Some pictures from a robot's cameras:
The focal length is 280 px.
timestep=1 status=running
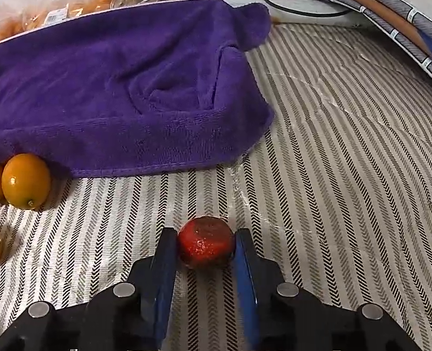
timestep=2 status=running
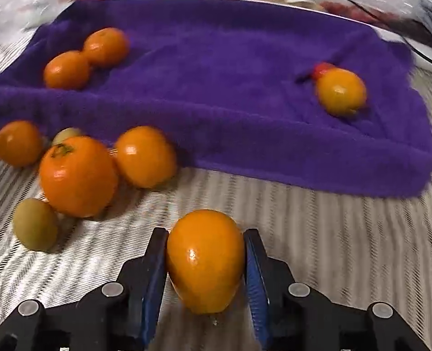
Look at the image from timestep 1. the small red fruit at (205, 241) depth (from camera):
4 in.
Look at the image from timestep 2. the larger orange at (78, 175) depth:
5 in.
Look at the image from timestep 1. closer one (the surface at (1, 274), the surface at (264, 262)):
The surface at (264, 262).
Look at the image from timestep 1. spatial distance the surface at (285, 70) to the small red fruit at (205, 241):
7 in.
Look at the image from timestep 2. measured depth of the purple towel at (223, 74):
9 in.
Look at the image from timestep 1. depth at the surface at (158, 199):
6 in.
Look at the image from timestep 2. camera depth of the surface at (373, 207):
6 in.
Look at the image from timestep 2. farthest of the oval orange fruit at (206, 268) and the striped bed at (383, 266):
The striped bed.
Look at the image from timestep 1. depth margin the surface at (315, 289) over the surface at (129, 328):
2 in.
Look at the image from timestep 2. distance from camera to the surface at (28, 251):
5 in.
